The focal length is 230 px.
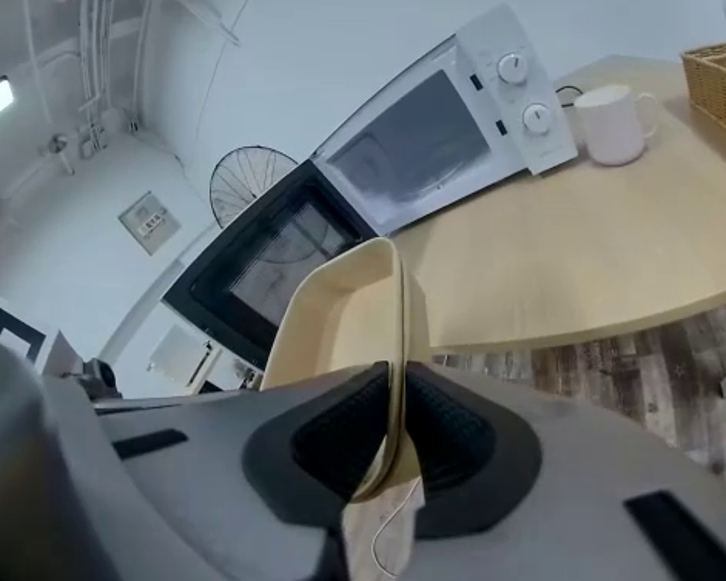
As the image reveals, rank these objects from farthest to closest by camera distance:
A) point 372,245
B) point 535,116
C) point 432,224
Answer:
point 432,224 → point 535,116 → point 372,245

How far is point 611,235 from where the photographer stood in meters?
0.158

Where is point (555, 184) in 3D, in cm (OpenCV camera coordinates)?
(28.3, -15.1, 25.0)

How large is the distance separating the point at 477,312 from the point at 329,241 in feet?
1.057

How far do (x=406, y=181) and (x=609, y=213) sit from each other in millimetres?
353

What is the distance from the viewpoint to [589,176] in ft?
0.679

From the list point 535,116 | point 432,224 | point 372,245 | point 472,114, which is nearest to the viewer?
point 372,245

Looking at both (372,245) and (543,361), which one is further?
(543,361)

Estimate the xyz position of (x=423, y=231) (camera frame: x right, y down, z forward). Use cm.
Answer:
(12.2, -11.9, 45.3)

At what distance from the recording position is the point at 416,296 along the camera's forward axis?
0.141 m

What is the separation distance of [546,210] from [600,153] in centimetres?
12.2

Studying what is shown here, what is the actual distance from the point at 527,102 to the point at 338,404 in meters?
0.385

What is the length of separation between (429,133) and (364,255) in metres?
0.300

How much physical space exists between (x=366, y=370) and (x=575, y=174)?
0.384 m

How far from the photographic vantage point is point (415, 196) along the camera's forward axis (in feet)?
1.472

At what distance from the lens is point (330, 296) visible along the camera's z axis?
22.0 centimetres

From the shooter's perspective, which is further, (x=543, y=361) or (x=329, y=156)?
(x=543, y=361)

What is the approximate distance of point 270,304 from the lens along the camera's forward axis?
0.381 m

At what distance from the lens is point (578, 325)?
15.2 cm

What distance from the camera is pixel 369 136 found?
14.51 inches

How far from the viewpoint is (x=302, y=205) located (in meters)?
0.430

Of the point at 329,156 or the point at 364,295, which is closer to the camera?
the point at 364,295

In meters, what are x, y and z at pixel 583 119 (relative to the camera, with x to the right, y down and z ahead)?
(0.289, -0.221, 0.174)
